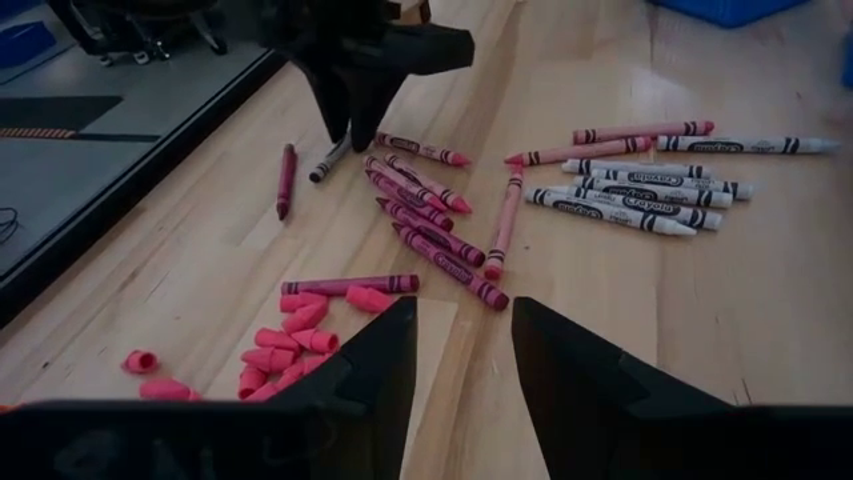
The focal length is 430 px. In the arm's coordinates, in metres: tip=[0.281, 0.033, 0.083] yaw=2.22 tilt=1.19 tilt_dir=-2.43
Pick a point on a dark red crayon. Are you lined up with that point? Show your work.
Dark red crayon: pixel (496, 299)
Going straight down, the gripper lands at: (495, 459)
Error right in the image ≈ 0.010 m
Error up in the image ≈ 0.071 m
Image right, in the arm's axes = (cos(yaw), sin(yaw)) = (cos(2.22), sin(2.22)) = (-0.605, 0.797)
Image up, in the arm's axes = (-sin(yaw), cos(yaw)) = (-0.797, -0.605)
Move = error right * image right + error up * image up = 0.010 * (-0.605, 0.797) + 0.071 * (-0.797, -0.605) = (-0.063, -0.035) m
Goal = tip + move = (0.281, 0.033) + (-0.063, -0.035) = (0.218, -0.002) m
Length of the move = sqrt((-0.063)^2 + (-0.035)^2) = 0.072 m
Lined up (within 0.02 m)? 0.072 >= 0.02, so no
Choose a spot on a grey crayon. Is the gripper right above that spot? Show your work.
Grey crayon: pixel (741, 191)
Going straight down, the gripper lands at: (495, 459)
Error right in the image ≈ 0.147 m
Error up in the image ≈ 0.121 m
Image right, in the arm's axes = (cos(yaw), sin(yaw)) = (cos(2.22), sin(2.22)) = (-0.605, 0.797)
Image up, in the arm's axes = (-sin(yaw), cos(yaw)) = (-0.797, -0.605)
Move = error right * image right + error up * image up = 0.147 * (-0.605, 0.797) + 0.121 * (-0.797, -0.605) = (-0.185, 0.044) m
Goal = tip + move = (0.281, 0.033) + (-0.185, 0.044) = (0.096, 0.077) m
Length of the move = sqrt((-0.185)^2 + 0.044^2) = 0.190 m
Lined up (within 0.02 m)? 0.190 >= 0.02, so no
